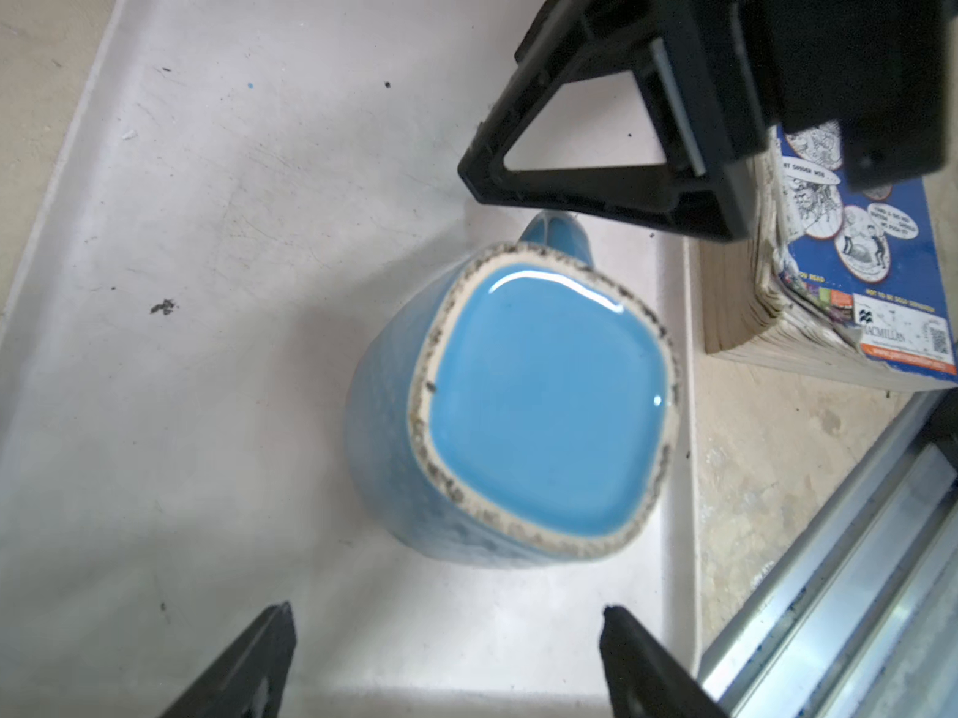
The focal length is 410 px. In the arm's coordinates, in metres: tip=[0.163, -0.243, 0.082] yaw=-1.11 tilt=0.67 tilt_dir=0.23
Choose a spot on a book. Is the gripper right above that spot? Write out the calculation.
Book: pixel (863, 280)
Where the gripper would land: (411, 527)
Gap right in the picture ≈ 0.220 m
Gap up in the picture ≈ 0.102 m
Picture right, in the arm's axes = (cos(yaw), sin(yaw)) = (cos(-1.11), sin(-1.11)) = (0.445, -0.896)
Picture up, in the arm's axes = (-sin(yaw), cos(yaw)) = (0.896, 0.445)
Move = gap right · picture right + gap up · picture up = 0.220 · (0.445, -0.896) + 0.102 · (0.896, 0.445) = (0.189, -0.152) m
Target = tip + move = (0.163, -0.243) + (0.189, -0.152) = (0.352, -0.395) m
Distance to move = √(0.189² + (-0.152)²) = 0.243 m
Lined up (within 0.02 m)? 0.243 ≥ 0.02, so no
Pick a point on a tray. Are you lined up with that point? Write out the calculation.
Tray: pixel (202, 319)
Where the gripper would land: (411, 527)
Gap right in the picture ≈ -0.083 m
Gap up in the picture ≈ 0.076 m
Picture right, in the arm's axes = (cos(yaw), sin(yaw)) = (cos(-1.11), sin(-1.11)) = (0.445, -0.896)
Picture up, in the arm's axes = (-sin(yaw), cos(yaw)) = (0.896, 0.445)
Move = gap right · picture right + gap up · picture up = -0.083 · (0.445, -0.896) + 0.076 · (0.896, 0.445) = (0.031, 0.108) m
Target = tip + move = (0.163, -0.243) + (0.031, 0.108) = (0.194, -0.135) m
Distance to move = √(0.031² + 0.108²) = 0.112 m
Lined up (within 0.02 m)? 0.112 ≥ 0.02, so no
